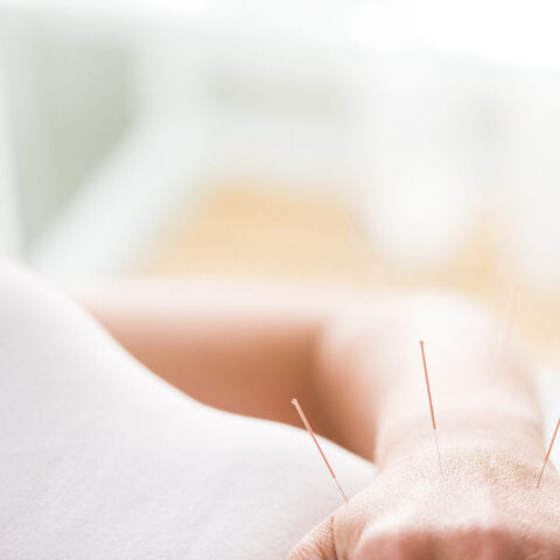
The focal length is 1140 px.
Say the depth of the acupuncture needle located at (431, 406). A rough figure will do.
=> Roughly 33 cm
